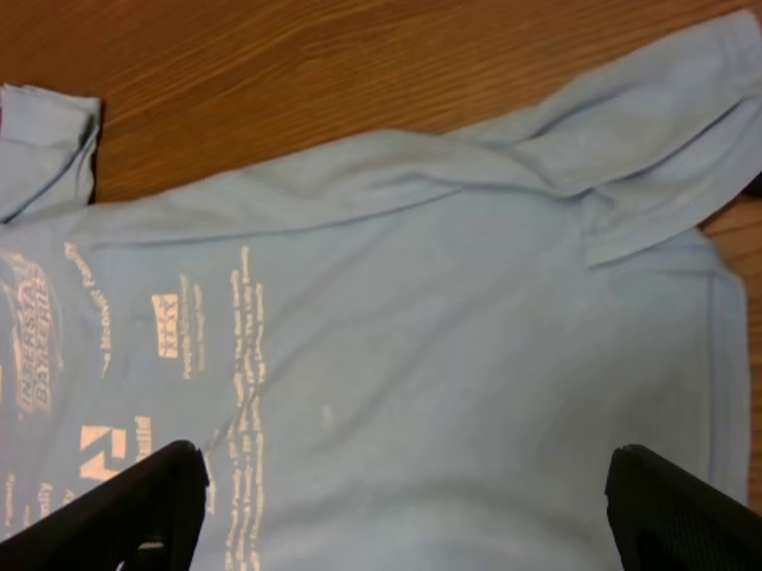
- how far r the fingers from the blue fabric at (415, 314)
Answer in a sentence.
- The distance from the fingertips to the blue fabric at (415, 314) is 178 mm.
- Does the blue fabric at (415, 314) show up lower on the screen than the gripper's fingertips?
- No.
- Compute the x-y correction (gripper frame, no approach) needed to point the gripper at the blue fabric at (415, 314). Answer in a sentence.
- To center the blue fabric at (415, 314) on the tool axis, the gripper moves 4 mm right and 58 mm down.
